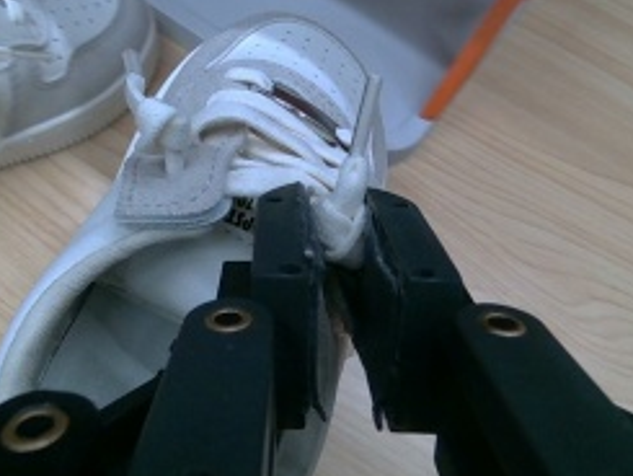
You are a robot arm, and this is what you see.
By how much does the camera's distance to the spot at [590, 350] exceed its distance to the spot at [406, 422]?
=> ~139mm
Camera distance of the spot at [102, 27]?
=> ~200mm
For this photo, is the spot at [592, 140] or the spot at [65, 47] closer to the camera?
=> The spot at [65, 47]
